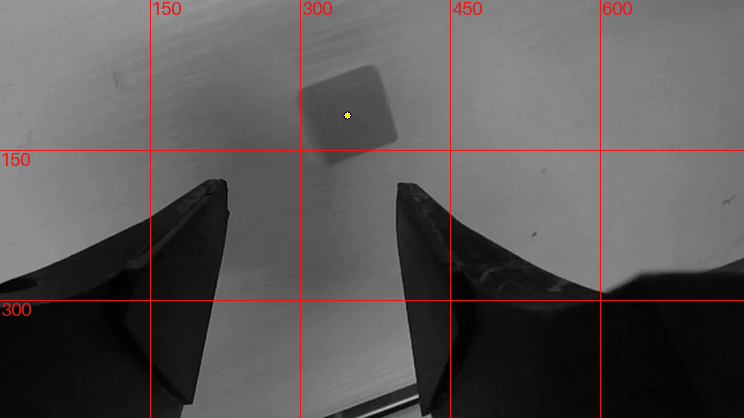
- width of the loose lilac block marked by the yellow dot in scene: 0.034 m
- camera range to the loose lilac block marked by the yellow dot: 0.200 m
